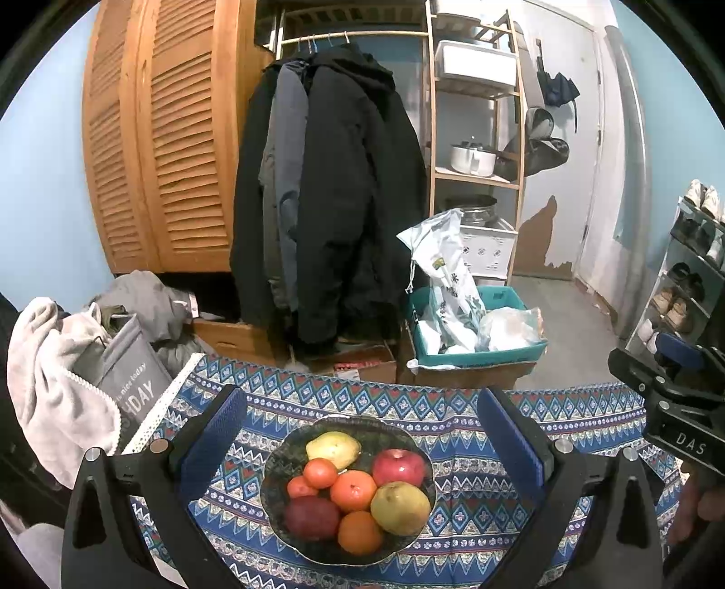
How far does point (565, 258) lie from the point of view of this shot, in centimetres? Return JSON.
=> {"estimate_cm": 155.4}
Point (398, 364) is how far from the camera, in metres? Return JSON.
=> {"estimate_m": 0.873}
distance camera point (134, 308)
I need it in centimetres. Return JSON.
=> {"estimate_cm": 63.0}
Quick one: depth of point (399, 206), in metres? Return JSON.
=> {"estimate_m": 0.633}
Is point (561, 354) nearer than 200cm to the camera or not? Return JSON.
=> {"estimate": true}
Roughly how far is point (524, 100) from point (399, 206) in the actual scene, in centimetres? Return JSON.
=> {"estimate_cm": 57.5}
